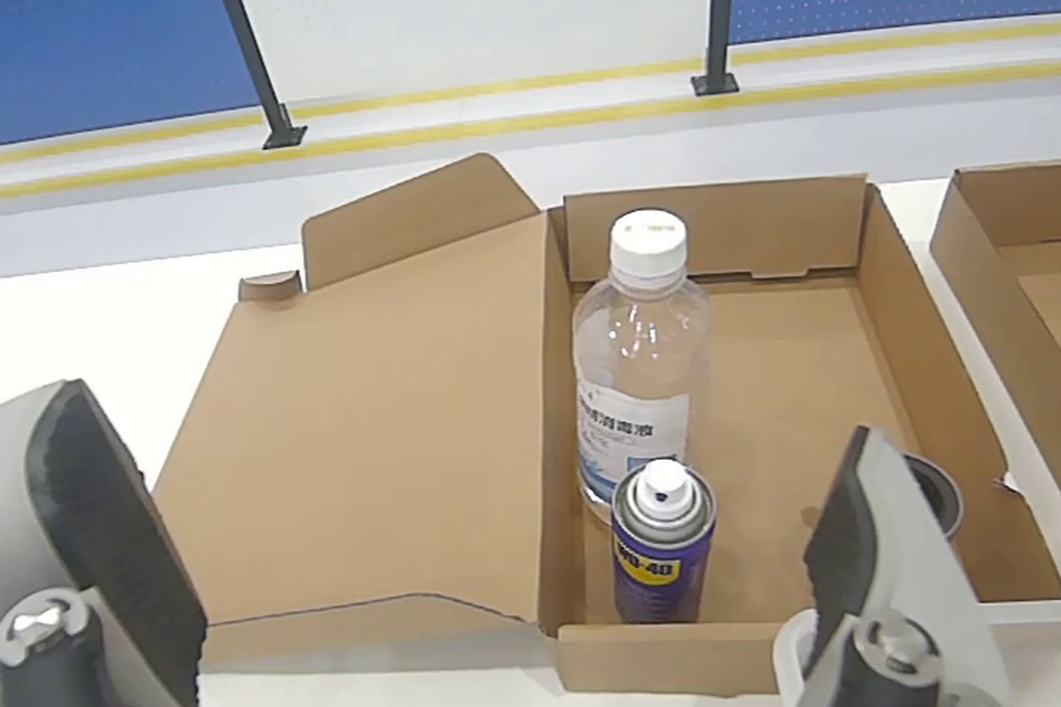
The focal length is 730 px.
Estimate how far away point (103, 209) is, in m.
2.382
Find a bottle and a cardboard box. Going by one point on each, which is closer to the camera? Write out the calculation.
Bottle: at (640, 379), depth ≈ 31.5 cm
Cardboard box: at (809, 347), depth ≈ 47.4 cm
Comparison: 31.5 < 47.4
Answer: bottle
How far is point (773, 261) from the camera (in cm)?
50.9
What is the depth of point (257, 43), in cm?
236.0
